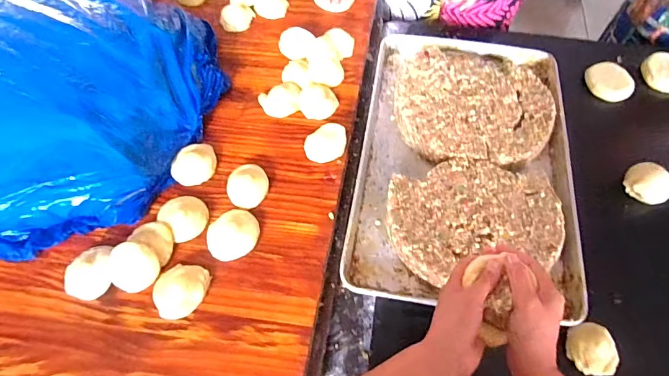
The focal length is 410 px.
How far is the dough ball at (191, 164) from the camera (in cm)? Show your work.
Endpoints: (171, 164), (217, 164)
Physical span ≈ 8.7 cm
Span in pixels = 217 - 171 = 46 px
Distance from the camera = focal length · physical span / span in pixels = 410 · 8.7 / 46 = 77.5 cm
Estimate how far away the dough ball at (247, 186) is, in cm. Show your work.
Endpoints: (247, 164), (247, 209)
Physical span ≈ 8.3 cm
Span in pixels = 209 - 164 = 45 px
Distance from the camera = focal length · physical span / span in pixels = 410 · 8.3 / 45 = 75.6 cm
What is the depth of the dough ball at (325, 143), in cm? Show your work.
Endpoints: (304, 143), (346, 143)
Physical span ≈ 8.3 cm
Span in pixels = 346 - 304 = 42 px
Distance from the camera = focal length · physical span / span in pixels = 410 · 8.3 / 42 = 81.0 cm
